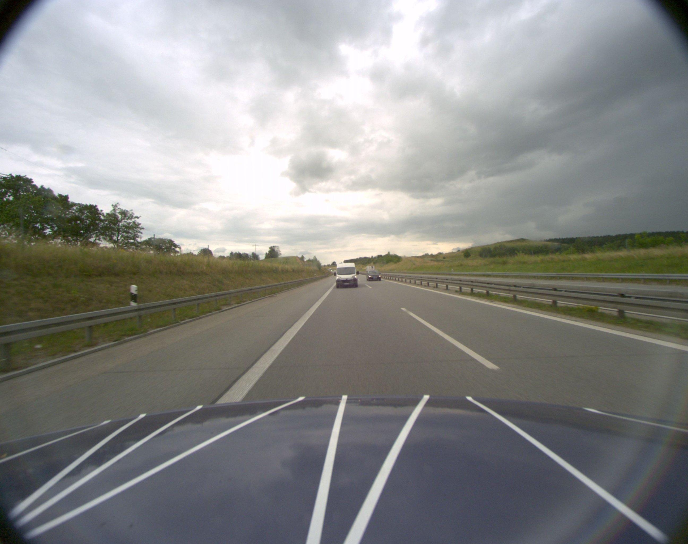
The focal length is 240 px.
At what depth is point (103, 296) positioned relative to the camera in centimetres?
813

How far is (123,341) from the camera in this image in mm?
6208

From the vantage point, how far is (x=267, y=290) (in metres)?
20.6

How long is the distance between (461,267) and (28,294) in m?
53.4

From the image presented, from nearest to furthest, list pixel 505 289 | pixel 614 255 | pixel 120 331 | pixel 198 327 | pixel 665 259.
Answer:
1. pixel 120 331
2. pixel 198 327
3. pixel 505 289
4. pixel 665 259
5. pixel 614 255

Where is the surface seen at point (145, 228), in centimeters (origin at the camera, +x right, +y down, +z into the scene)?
(-3294, -759, 3976)

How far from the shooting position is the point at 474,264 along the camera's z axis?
1776 inches

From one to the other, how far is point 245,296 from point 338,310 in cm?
815

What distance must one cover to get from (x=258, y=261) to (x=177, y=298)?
53.0 ft

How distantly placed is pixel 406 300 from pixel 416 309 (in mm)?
2751

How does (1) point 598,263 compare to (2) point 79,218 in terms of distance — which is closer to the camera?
(1) point 598,263

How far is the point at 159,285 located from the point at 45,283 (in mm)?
3809

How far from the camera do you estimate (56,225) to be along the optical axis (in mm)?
31900

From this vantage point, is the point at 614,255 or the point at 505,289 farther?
the point at 614,255

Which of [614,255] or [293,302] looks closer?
[293,302]

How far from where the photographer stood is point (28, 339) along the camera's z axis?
4.44 meters

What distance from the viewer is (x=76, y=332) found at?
5.16m

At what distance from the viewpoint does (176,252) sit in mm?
15495

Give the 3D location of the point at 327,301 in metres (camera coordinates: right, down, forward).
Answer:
(-1.00, 1.53, 13.56)

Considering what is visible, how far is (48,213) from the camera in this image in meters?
31.7

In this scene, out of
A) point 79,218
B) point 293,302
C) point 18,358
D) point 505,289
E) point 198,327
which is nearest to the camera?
point 18,358

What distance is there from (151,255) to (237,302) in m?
4.95

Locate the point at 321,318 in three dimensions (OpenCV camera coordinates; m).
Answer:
(-0.88, 1.60, 8.73)
